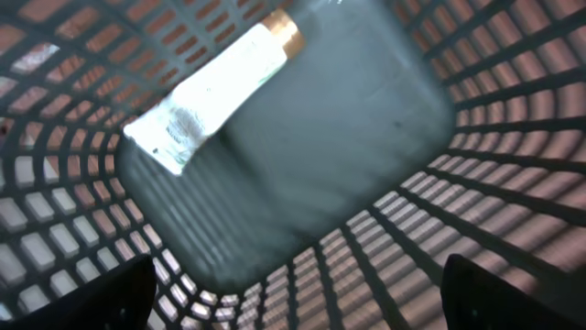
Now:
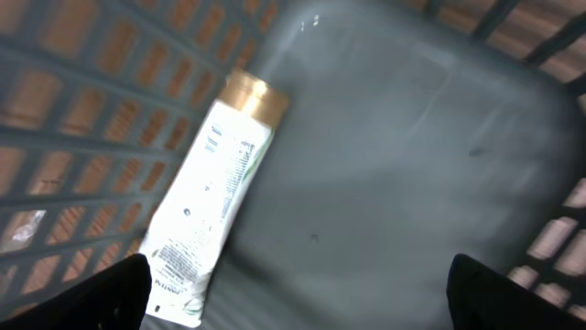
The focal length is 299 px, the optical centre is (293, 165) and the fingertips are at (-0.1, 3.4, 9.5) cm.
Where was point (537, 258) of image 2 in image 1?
[403, 187]
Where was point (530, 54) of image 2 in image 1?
[444, 80]
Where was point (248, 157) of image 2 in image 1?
[267, 69]
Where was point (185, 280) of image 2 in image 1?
[189, 134]
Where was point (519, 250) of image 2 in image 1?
[395, 184]
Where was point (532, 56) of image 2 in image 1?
[445, 81]
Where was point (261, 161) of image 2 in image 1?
[272, 76]
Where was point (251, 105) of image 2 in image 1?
[283, 36]
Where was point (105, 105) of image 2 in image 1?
out of view
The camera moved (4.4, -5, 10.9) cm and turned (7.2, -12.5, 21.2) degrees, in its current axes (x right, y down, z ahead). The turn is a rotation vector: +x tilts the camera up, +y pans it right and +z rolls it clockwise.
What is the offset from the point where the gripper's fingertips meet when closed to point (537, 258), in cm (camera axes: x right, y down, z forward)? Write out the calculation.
Match in image 1: (403, 187)
Lens distortion: small
Without the rotation = (403, 187) rotated by (-7.2, 12.5, -21.2) degrees = (493, 169)
Shift in y = 169 - 258 = -89 px
Pixels from centre = 169 - 165 = 4 px
Depth = (focal length * move down - pixels from centre * move ahead) / shift = (299 * (-5) - 4 * 10.9) / (-89) = (-1495 - 43.6) / (-89) = -1538.6 / (-89) = 17.3 cm
Right of the camera ~ 14.4 cm
Down from the camera ~ 5.4 cm
From the fingertips = (right, down, depth) - fingertips = (14.4, 5.4, 17.3) - (-0.1, 3.4, 9.5) = (14.5, 2.0, 7.8) cm
Between the fingers? no
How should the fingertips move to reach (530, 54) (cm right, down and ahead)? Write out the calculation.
Match in image 1: (444, 80)
Lens distortion: small
Without the rotation = (444, 80) rotated by (-7.2, 12.5, -21.2) degrees = (486, 45)
Shift in x = 486 - 530 = -44 px
Pixels from centre = 486 - 293 = 193 px
Depth = (focal length * move right - pixels from centre * move ahead) / shift = (299 * 4.4 - 193 * 10.9) / (-44) = (1315.6 - 2103.7) / (-44) = -788.1 / (-44) = 17.9 cm
Right of the camera ~ 14.5 cm
Down from the camera ~ -6.8 cm
From the fingertips = (right, down, depth) - fingertips = (14.5, -6.8, 17.9) - (-0.1, 3.4, 9.5) = (14.6, -10.2, 8.4) cm
Between the fingers? no
